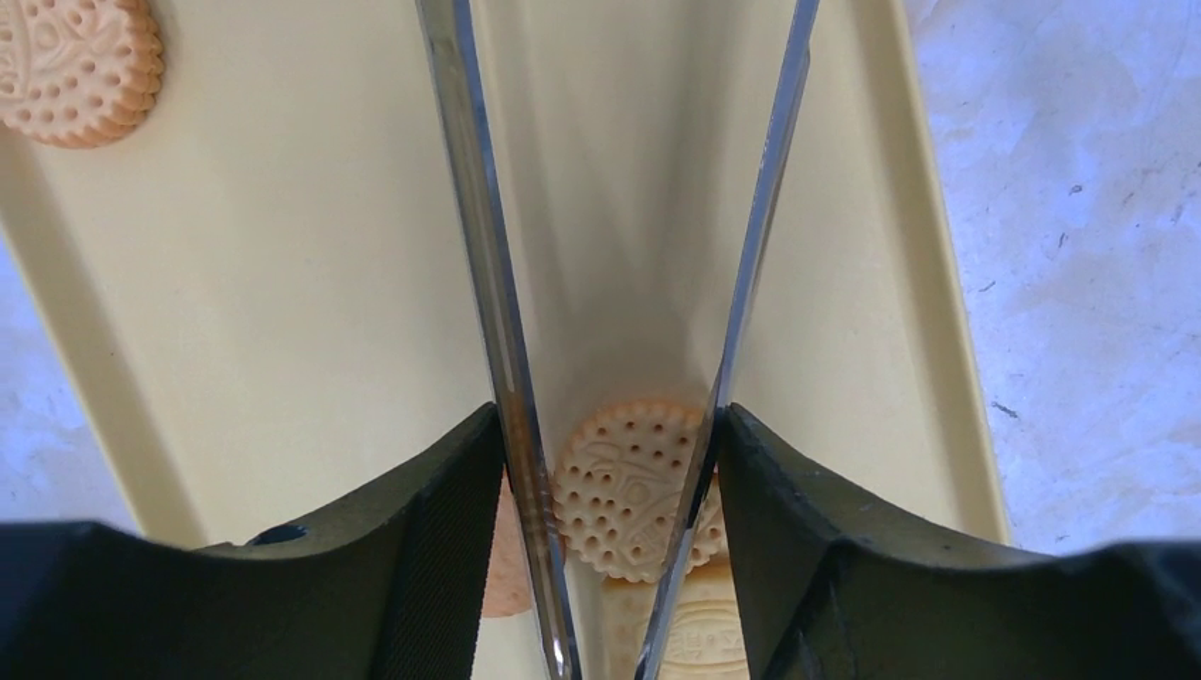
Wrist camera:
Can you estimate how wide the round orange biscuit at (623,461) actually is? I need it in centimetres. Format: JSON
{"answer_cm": 3.2}
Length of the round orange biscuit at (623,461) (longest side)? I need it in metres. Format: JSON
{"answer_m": 0.045}
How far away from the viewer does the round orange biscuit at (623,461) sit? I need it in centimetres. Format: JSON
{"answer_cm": 15.3}
